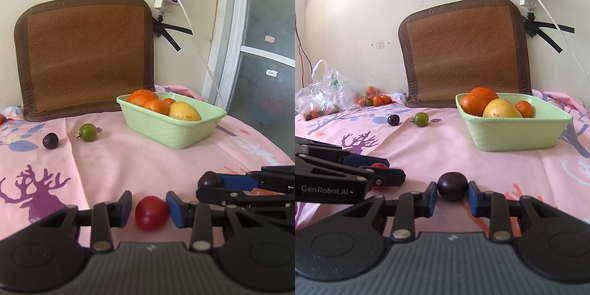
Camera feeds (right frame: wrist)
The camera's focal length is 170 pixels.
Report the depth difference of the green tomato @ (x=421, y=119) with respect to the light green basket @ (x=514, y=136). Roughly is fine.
111 mm.
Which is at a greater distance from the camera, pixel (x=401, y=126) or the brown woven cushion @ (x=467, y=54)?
The brown woven cushion @ (x=467, y=54).
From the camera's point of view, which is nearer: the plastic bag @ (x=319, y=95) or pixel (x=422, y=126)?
Pixel (x=422, y=126).
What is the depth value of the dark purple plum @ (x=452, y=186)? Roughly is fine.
141 mm.
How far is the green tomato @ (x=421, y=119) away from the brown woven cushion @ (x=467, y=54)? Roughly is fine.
271 mm.
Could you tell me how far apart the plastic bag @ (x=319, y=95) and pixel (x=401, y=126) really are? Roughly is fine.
477 mm.
